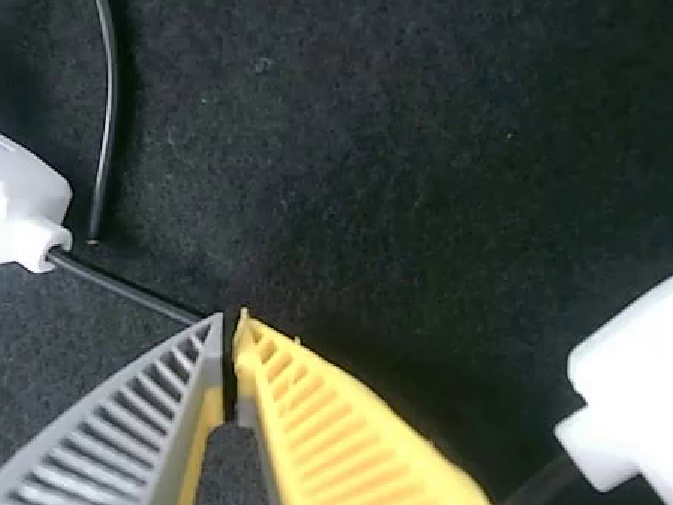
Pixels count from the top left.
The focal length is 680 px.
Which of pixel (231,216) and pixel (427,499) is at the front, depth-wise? pixel (427,499)
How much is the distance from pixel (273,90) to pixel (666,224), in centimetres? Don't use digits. seven centimetres
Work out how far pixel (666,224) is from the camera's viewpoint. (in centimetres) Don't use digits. twelve centimetres
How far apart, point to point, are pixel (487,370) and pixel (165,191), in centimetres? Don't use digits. seven centimetres
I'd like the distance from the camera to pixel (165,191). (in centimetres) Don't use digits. fourteen centimetres
